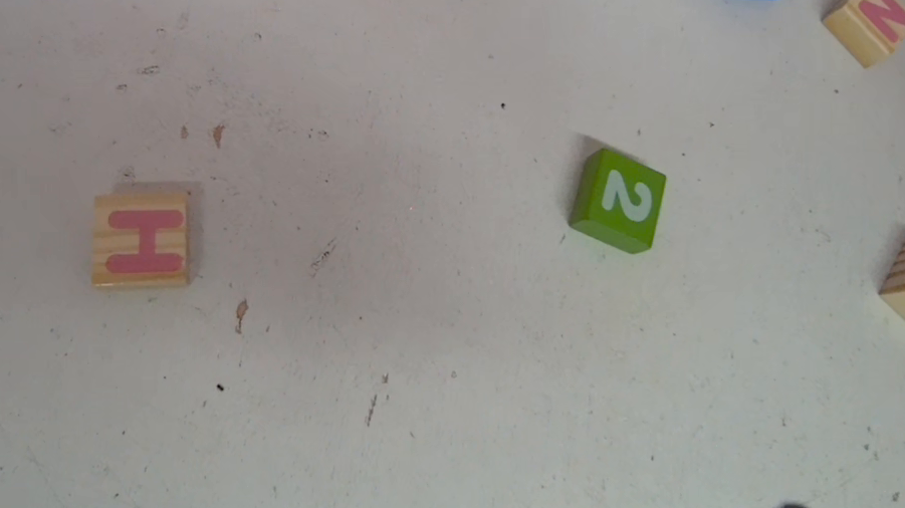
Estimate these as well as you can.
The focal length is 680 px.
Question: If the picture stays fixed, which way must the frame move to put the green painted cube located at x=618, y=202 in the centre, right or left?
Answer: right

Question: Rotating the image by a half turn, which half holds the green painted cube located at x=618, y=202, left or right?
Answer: left

